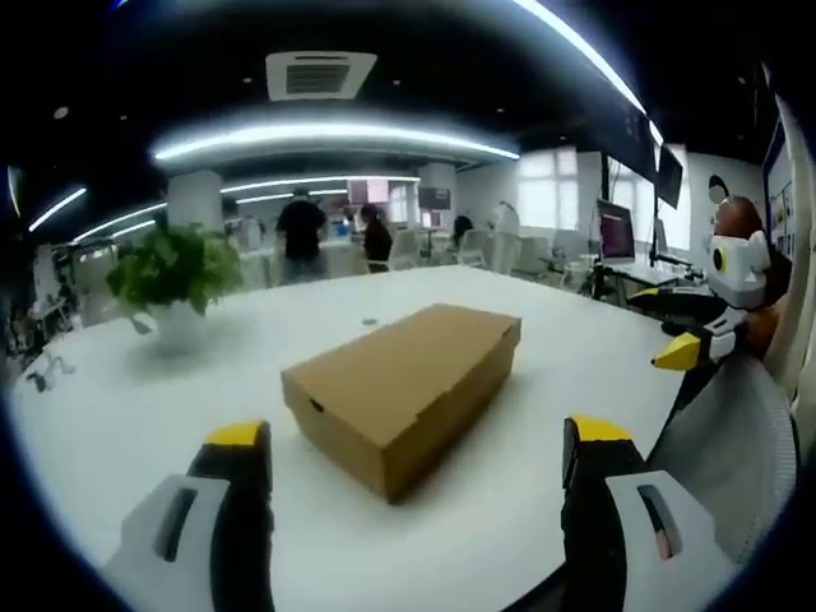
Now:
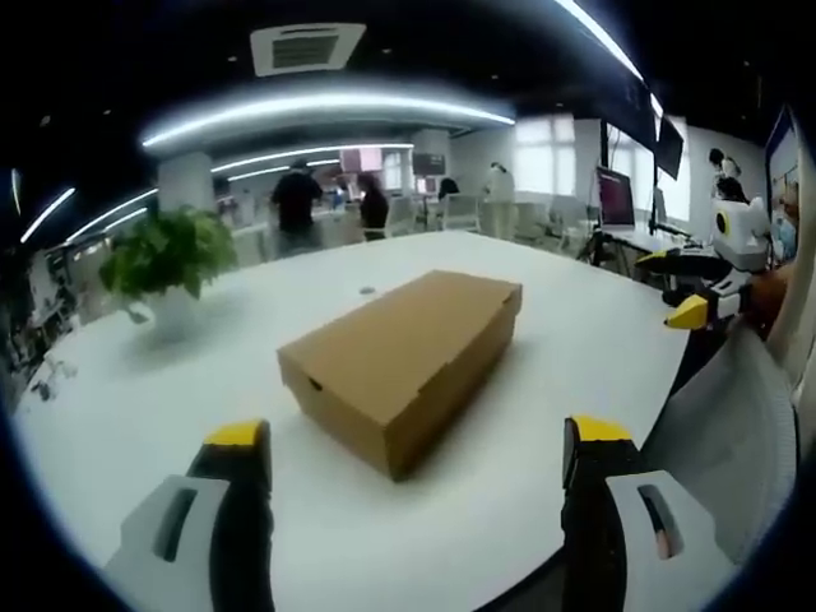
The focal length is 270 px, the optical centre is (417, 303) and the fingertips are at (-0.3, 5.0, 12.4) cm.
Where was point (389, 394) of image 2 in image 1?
[388, 418]
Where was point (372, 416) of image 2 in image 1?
[371, 438]
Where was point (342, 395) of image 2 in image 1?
[342, 417]
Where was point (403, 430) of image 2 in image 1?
[401, 453]
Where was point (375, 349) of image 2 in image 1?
[375, 377]
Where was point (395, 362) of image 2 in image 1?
[395, 389]
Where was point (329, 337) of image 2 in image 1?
[332, 362]
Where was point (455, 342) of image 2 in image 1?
[454, 371]
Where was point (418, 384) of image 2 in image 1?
[417, 409]
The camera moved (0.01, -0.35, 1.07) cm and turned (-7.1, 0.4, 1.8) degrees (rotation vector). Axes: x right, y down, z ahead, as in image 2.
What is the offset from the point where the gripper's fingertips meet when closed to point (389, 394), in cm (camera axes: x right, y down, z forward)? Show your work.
Match in image 1: (388, 418)
Lens distortion: too large to triangulate
Estimated depth ~ 19.1 cm
Right of the camera ~ -2.1 cm
Down from the camera ~ 6.7 cm
Offset = (right, down, depth) - fingertips = (-2.1, 6.7, 19.1) - (-0.3, 5.0, 12.4) = (-1.8, 1.7, 6.7) cm
Would closing now pinch that exact spot? no
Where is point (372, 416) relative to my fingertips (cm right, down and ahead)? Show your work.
Match in image 1: (371, 438)
Lens distortion: too large to triangulate
Estimated depth ~ 17.1 cm
Right of the camera ~ -3.1 cm
Down from the camera ~ 7.7 cm
Offset = (right, down, depth) - fingertips = (-3.1, 7.7, 17.1) - (-0.3, 5.0, 12.4) = (-2.8, 2.7, 4.7) cm
Would closing now pinch that exact spot? no
